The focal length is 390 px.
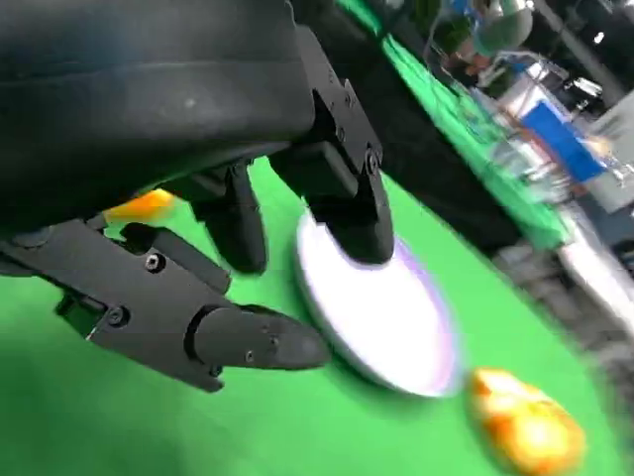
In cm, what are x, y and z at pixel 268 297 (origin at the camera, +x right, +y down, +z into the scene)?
(-3.9, 4.2, 28.4)

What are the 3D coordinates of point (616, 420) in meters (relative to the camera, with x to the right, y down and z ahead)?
(0.478, 0.296, 0.626)

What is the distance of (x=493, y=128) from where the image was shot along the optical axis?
131.2 centimetres

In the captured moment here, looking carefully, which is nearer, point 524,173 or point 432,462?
point 432,462

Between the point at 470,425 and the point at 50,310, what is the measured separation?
0.34 m

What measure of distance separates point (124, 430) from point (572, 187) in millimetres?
1151

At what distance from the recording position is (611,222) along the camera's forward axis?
1567 mm

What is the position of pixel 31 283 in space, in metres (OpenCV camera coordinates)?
(-0.138, 0.021, 0.183)

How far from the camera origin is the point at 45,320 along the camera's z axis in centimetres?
17.7

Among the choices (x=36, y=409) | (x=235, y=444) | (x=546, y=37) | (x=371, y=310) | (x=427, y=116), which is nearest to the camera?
(x=36, y=409)

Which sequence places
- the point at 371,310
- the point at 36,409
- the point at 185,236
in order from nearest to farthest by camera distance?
the point at 36,409 → the point at 185,236 → the point at 371,310

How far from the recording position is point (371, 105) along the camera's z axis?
0.92m

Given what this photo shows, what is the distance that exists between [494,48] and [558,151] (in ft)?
2.06

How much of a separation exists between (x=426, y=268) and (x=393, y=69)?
0.55m

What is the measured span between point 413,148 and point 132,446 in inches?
35.18

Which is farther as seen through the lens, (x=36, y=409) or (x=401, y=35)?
(x=401, y=35)

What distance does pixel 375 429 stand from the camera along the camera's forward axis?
0.888ft

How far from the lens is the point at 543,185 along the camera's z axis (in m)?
1.00

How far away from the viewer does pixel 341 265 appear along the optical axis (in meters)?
0.36

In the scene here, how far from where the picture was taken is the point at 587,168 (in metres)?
0.98

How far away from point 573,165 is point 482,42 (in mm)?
690

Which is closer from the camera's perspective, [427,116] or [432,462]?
[432,462]

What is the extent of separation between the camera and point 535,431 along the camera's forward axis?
1.119 ft
